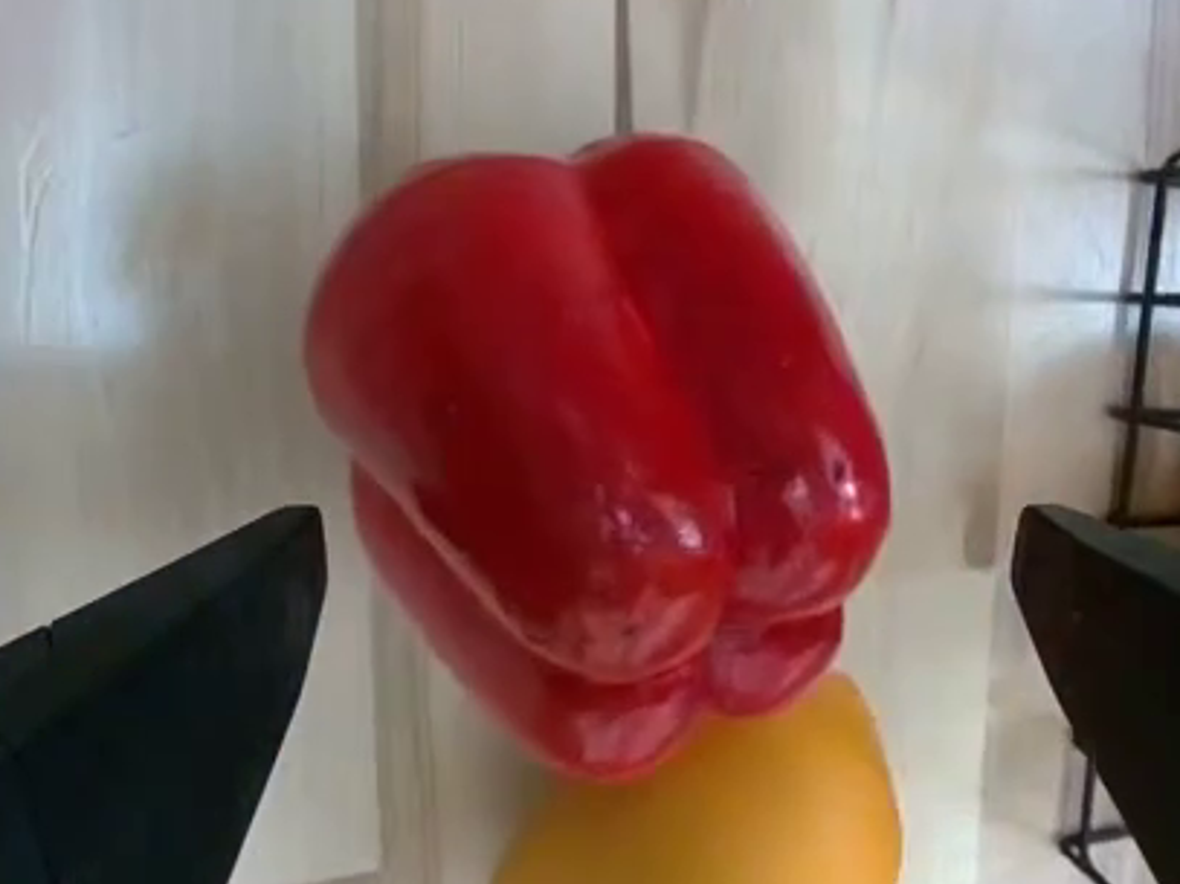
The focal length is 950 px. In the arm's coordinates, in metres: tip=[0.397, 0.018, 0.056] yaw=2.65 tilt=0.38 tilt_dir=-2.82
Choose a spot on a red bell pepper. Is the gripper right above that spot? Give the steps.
Red bell pepper: pixel (604, 447)
Going straight down, the gripper lands at: (696, 557)
Offset right in the image ≈ -0.015 m
Offset up in the image ≈ 0.015 m
Image right, in the arm's axes = (cos(yaw), sin(yaw)) = (cos(2.65), sin(2.65)) = (-0.882, 0.472)
Image up, in the arm's axes = (-sin(yaw), cos(yaw)) = (-0.472, -0.882)
Move = offset right × image right + offset up × image up = -0.015 × (-0.882, 0.472) + 0.015 × (-0.472, -0.882) = (0.006, -0.020) m
Goal = tip + move = (0.397, 0.018) + (0.006, -0.020) = (0.403, -0.002) m
Distance to move = √(0.006² + (-0.020)²) = 0.021 m
Lined up (within 0.02 m)? 0.021 ≥ 0.02, so no
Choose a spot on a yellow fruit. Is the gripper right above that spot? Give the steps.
Yellow fruit: pixel (697, 824)
Going straight down, the gripper lands at: (696, 557)
Offset right in the image ≈ 0.007 m
Offset up in the image ≈ -0.044 m
Image right, in the arm's axes = (cos(yaw), sin(yaw)) = (cos(2.65), sin(2.65)) = (-0.882, 0.472)
Image up, in the arm's axes = (-sin(yaw), cos(yaw)) = (-0.472, -0.882)
Move = offset right × image right + offset up × image up = 0.007 × (-0.882, 0.472) + (-0.044) × (-0.472, -0.882) = (0.015, 0.042) m
Goal = tip + move = (0.397, 0.018) + (0.015, 0.042) = (0.412, 0.060) m
Distance to move = √(0.015² + 0.042²) = 0.045 m
Lined up (within 0.02 m)? 0.045 ≥ 0.02, so no
